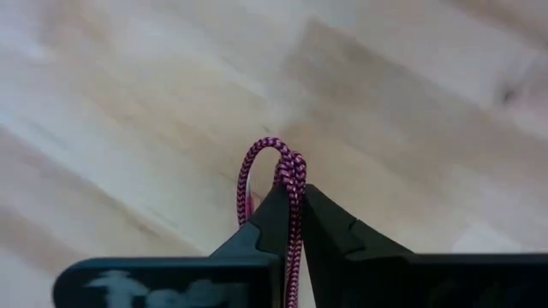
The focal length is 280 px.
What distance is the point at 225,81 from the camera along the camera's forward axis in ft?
0.45

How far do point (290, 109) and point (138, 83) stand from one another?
0.266ft

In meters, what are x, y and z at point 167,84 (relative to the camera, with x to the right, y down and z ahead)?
(-0.054, -0.035, 0.143)

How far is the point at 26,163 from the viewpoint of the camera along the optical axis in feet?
0.54

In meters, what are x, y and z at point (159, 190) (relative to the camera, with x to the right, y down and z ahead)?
(-0.062, 0.021, 0.153)

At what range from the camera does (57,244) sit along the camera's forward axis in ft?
0.56

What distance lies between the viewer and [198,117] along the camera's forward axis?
0.14 metres

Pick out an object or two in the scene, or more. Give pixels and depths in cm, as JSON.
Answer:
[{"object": "looped bend", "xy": [267, 158], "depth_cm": 14.1}]

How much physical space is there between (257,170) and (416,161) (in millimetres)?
76

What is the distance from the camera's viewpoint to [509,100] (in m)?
0.12

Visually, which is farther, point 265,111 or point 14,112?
point 14,112

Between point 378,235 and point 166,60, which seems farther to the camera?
point 166,60

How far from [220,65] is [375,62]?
7.3 centimetres

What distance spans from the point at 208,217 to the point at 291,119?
6.9cm

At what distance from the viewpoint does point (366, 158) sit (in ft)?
0.44

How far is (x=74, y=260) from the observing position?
0.17m

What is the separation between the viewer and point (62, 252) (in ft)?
0.56

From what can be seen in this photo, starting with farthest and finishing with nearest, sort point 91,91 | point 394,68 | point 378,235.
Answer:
point 91,91 → point 394,68 → point 378,235
